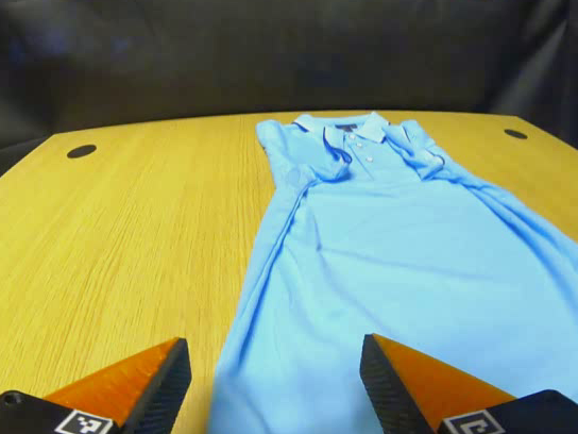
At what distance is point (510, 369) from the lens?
175mm

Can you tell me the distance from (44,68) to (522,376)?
2.661ft

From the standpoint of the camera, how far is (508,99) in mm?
673

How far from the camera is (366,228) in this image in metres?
0.311

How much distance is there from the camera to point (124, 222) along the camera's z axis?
317mm

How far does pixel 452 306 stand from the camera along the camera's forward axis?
0.229 meters

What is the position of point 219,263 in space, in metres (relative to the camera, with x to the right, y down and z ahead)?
(-0.057, 0.044, 0.274)

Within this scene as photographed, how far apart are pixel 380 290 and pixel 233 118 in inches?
18.36

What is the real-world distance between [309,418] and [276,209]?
21.4cm

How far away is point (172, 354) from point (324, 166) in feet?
1.060

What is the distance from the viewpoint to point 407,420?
0.274ft

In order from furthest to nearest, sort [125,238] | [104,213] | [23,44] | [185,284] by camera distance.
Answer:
[23,44] > [104,213] > [125,238] > [185,284]

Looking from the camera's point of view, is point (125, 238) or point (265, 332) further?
point (125, 238)

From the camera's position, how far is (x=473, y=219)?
1.041 ft

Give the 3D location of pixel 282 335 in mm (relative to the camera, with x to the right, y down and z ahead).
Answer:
(-4, 90, 215)

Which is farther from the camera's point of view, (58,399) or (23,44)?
(23,44)

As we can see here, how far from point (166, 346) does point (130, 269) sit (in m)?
0.155

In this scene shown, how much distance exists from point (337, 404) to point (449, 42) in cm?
72.9

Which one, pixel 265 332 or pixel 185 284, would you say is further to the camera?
pixel 185 284

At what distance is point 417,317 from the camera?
0.732 feet

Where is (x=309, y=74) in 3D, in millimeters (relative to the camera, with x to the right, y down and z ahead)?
(40, -298, 578)

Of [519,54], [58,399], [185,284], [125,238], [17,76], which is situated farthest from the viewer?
[519,54]

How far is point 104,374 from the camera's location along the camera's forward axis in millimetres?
98
